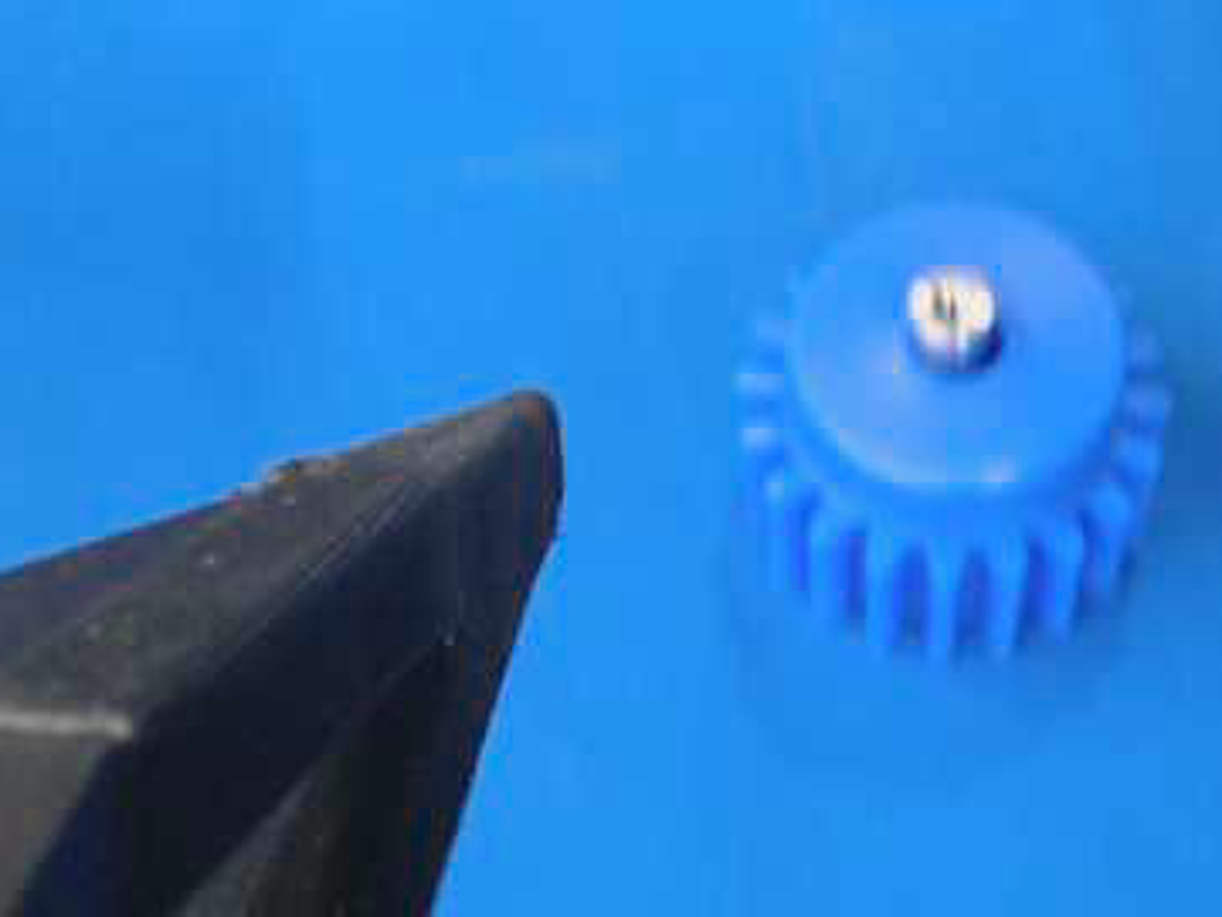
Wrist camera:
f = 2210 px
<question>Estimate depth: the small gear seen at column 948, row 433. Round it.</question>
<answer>~30cm.</answer>
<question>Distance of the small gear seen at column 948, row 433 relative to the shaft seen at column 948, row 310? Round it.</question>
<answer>~2cm.</answer>
